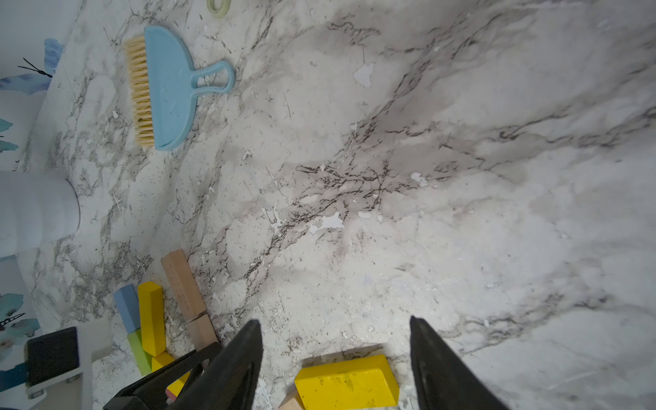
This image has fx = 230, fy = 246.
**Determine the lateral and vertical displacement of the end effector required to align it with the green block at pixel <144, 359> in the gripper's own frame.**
Left by 26.3cm and down by 24.0cm

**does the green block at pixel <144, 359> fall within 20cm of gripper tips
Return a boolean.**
False

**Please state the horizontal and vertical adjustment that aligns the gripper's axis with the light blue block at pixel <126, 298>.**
Left by 29.3cm and down by 17.2cm

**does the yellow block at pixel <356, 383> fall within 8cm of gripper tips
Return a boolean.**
False

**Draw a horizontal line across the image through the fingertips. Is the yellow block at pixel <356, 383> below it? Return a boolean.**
True

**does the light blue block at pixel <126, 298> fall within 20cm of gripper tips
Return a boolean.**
False

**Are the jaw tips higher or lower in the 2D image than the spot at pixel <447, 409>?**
Higher

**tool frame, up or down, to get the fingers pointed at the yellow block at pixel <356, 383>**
Down

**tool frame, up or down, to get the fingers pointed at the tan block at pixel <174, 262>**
Down

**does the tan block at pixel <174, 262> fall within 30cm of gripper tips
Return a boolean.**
True

